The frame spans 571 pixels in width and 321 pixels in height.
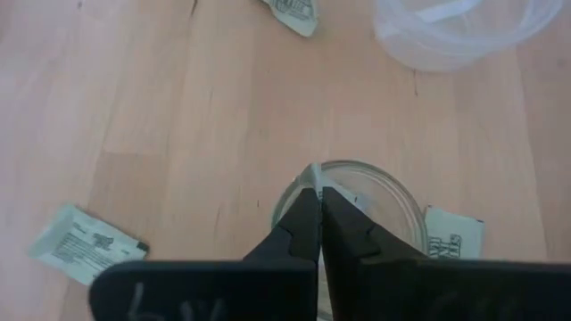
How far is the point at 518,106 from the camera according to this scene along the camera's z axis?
196mm

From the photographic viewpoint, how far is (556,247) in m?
0.172

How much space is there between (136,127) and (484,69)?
24.4 centimetres

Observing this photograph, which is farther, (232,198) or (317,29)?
(317,29)

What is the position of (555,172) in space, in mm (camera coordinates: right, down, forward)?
(173, 9, 184)

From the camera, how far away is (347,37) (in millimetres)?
210

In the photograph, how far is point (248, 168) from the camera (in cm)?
18.5

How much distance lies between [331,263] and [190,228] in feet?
0.391

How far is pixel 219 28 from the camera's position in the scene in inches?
8.37

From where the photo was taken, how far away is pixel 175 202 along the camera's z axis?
7.05 inches

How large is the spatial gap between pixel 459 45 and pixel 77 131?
0.784 feet

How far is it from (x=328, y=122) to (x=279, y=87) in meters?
0.042

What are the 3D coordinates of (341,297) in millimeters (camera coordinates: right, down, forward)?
(14, 34, 72)

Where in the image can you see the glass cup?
(393, 201)

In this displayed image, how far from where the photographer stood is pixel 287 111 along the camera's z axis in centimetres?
19.5

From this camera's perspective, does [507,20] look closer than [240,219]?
No

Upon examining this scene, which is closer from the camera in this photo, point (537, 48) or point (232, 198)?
point (232, 198)

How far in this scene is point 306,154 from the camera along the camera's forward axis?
0.187 meters
